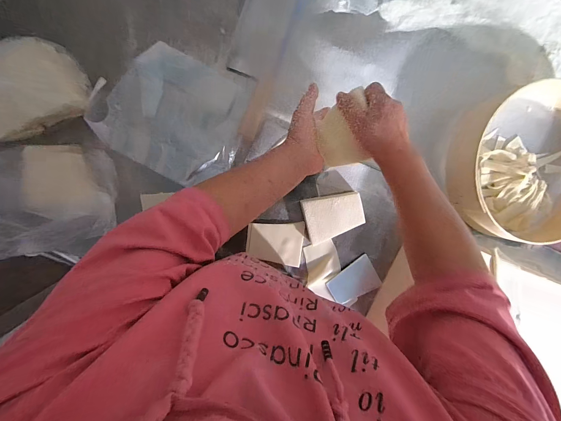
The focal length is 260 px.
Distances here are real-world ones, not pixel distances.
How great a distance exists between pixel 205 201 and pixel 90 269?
0.427 ft

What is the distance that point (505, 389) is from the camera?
21.2 cm

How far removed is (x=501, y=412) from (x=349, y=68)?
1.749 ft

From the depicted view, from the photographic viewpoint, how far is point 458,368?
0.764 ft

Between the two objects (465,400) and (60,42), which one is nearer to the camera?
(465,400)

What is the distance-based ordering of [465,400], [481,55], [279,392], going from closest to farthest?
[279,392]
[465,400]
[481,55]

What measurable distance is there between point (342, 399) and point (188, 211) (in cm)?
23.0

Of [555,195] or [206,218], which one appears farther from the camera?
[555,195]

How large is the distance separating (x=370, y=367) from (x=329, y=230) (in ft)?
0.986

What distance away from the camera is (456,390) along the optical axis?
222mm

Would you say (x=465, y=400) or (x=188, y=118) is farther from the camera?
(x=188, y=118)

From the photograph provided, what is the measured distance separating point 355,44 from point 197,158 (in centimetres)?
37.7

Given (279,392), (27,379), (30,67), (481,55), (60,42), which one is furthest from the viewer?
(481,55)

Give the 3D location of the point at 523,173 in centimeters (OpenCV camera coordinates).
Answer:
(49.2, -7.5, 53.1)

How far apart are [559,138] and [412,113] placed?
334 millimetres

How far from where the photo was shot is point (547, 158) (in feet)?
1.859

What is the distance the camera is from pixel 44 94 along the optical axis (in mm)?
411

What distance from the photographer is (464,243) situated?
0.986 ft

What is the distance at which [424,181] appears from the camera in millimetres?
329

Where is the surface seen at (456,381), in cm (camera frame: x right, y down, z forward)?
(15.2, 14.8, 22.7)

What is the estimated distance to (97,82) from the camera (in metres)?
0.458

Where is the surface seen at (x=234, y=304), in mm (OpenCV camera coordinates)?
(-47, 95, 265)

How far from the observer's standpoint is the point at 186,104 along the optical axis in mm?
489
